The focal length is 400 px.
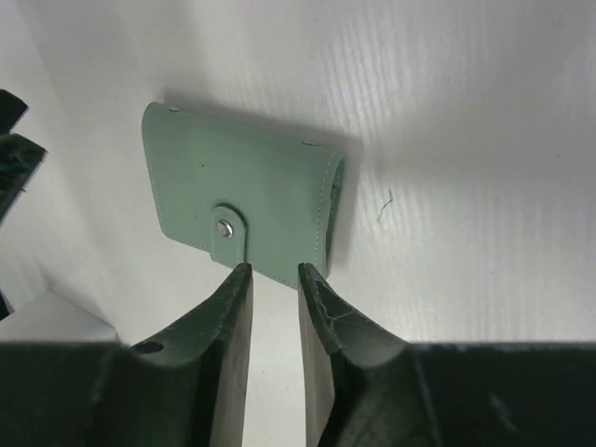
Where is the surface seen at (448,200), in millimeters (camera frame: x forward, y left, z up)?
(162, -59, 9)

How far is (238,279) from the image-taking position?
0.122 m

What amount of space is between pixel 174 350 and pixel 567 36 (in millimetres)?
136

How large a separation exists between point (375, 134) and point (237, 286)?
0.282 ft

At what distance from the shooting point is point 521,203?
14.9 centimetres

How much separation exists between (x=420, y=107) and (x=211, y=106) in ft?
0.323

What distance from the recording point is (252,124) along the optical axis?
0.188 metres

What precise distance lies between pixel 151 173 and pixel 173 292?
4.46 inches

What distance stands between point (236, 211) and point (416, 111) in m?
0.095

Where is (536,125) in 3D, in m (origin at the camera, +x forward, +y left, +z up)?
(0.135, -0.078, 0.032)

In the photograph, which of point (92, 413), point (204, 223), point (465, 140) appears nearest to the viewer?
point (92, 413)

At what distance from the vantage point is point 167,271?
285mm

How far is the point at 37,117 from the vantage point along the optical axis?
270 mm

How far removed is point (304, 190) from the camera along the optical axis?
17.3 centimetres

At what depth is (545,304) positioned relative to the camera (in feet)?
0.540

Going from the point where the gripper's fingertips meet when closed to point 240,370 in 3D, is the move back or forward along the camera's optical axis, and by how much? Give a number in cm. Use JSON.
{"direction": "back", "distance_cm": 3.0}

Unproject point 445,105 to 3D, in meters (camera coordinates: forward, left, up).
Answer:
(0.145, -0.052, 0.042)

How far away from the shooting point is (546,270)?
0.517 ft

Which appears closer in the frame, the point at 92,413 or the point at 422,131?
the point at 92,413

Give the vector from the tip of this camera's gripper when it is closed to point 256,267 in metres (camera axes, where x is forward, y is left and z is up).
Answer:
(0.066, 0.013, -0.006)

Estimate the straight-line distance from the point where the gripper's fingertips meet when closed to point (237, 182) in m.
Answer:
0.055

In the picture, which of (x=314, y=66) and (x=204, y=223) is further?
(x=204, y=223)

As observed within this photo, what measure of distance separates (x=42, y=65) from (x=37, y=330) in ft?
0.848

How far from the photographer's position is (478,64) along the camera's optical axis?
0.134 meters

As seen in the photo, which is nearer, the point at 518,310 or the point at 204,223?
the point at 518,310

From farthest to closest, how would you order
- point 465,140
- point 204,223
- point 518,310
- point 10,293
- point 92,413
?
point 10,293, point 204,223, point 518,310, point 465,140, point 92,413

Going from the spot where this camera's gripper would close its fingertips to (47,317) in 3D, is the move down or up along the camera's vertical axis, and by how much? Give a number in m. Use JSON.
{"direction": "down", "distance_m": 0.076}
